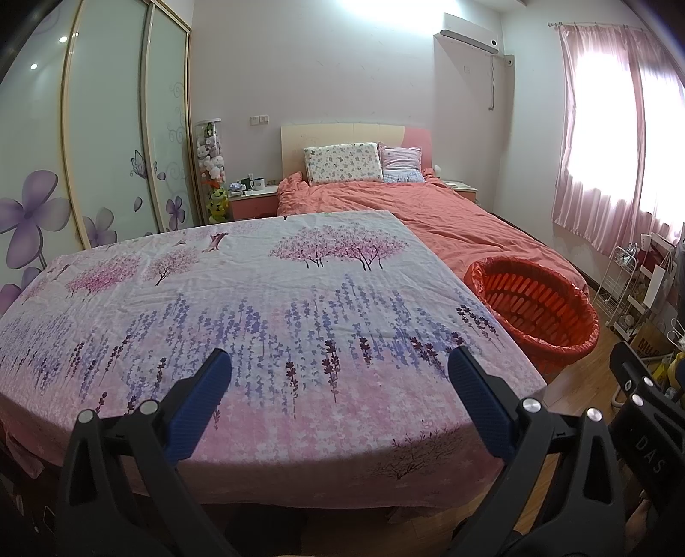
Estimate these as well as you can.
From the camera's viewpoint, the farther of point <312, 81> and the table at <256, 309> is point <312, 81>.
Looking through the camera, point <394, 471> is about 19 cm away.
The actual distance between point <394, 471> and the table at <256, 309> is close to 25 cm.
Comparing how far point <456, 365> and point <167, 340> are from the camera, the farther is point <167, 340>.
